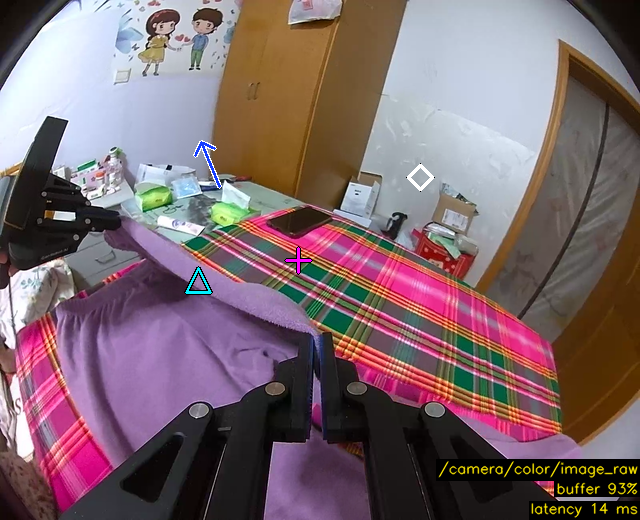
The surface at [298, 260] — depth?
About 42.3 centimeters from the camera.

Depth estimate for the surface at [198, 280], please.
About 17.7 centimeters from the camera.

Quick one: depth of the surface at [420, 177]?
Approximately 122.2 centimeters.

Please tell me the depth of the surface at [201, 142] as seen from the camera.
Depth: 130.8 centimeters.

